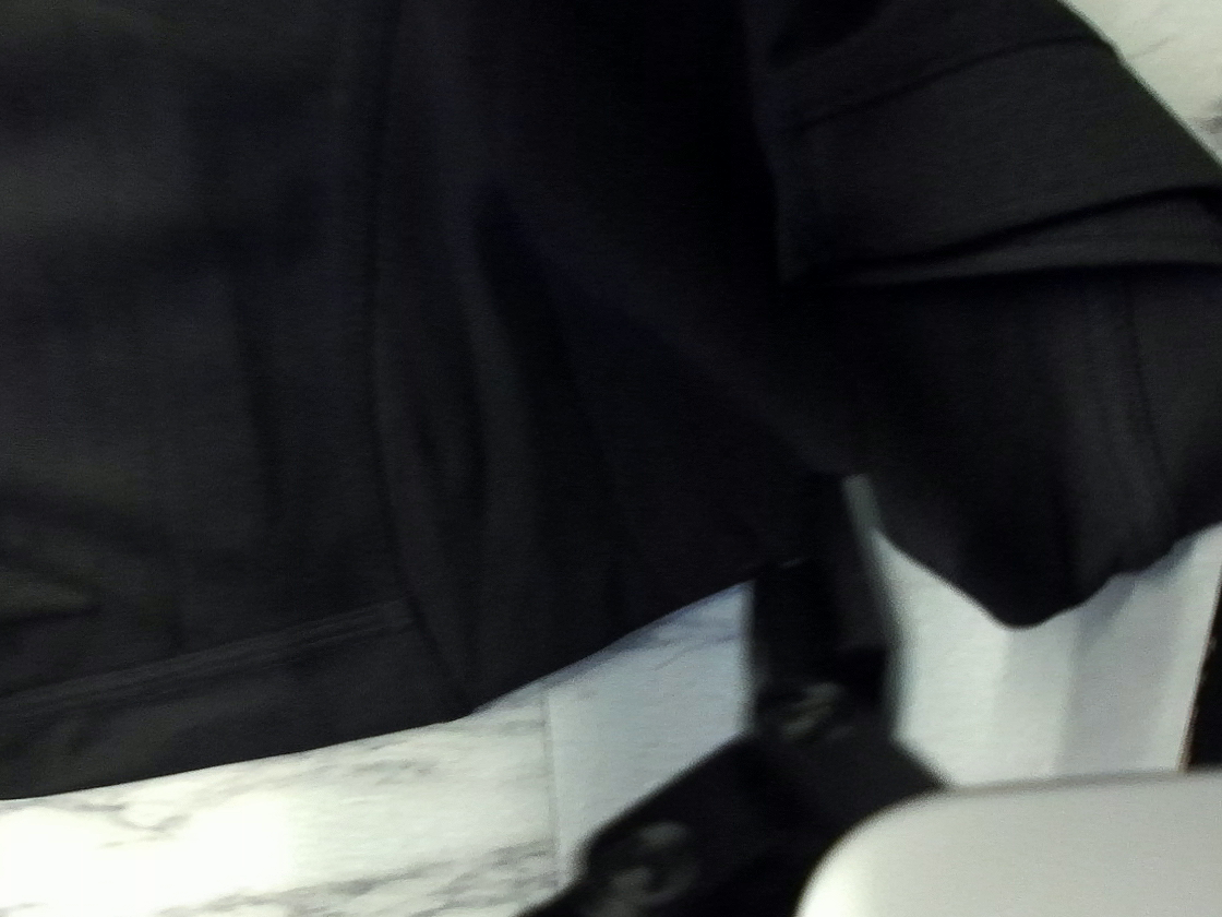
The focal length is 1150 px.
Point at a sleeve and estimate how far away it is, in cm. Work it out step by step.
Position in the image: (1021, 234)
Edge pixels: (801, 304), (1207, 150)
Apparent size = sqrt((1207 - 801)**2 + (304 - 150)**2) = 434 px
Actual size ~ 7.6 cm
Distance from the camera = focal length * actual size / apparent size = 1150 * 7.6 / 434 = 20.1 cm
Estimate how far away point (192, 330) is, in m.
0.235
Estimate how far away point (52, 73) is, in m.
0.212
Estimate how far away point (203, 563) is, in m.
0.261
